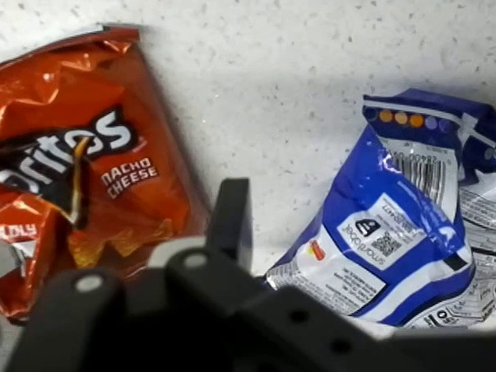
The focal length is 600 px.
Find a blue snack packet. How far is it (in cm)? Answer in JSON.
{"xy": [442, 213], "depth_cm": 23.8}
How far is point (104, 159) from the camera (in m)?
0.256
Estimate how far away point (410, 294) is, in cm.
27.3
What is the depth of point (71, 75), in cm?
23.2
